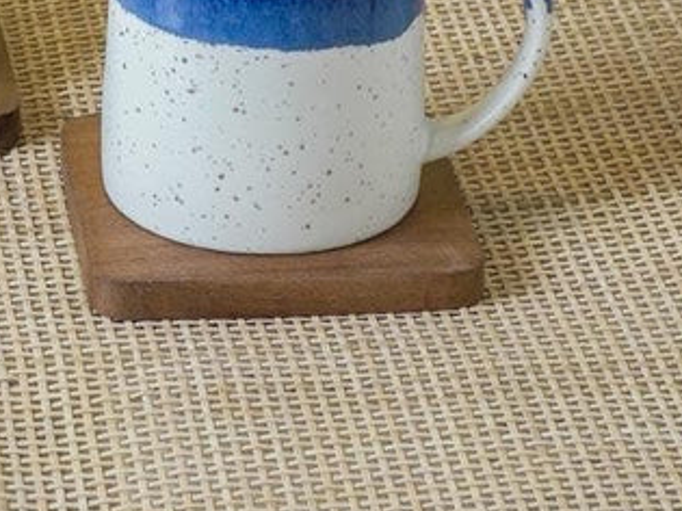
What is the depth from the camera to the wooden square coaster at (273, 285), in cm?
112.8
